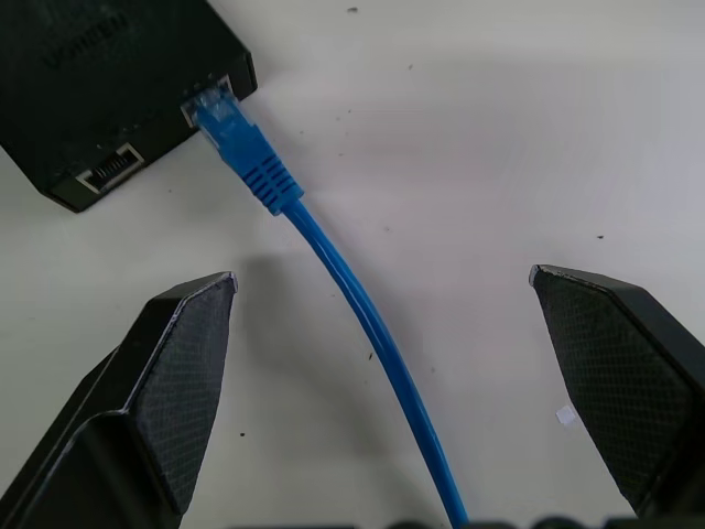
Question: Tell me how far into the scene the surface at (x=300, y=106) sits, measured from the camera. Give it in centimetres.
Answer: 12.5 cm or so.

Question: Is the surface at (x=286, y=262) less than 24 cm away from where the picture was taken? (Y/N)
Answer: Y.

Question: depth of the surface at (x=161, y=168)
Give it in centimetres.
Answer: I'd say 12.0 cm.

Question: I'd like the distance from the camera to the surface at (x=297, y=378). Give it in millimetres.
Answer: I'd say 108 mm.

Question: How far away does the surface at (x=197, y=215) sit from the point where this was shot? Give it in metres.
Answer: The surface at (x=197, y=215) sits about 0.118 m away.

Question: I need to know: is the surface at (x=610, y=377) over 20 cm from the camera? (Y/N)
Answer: N.

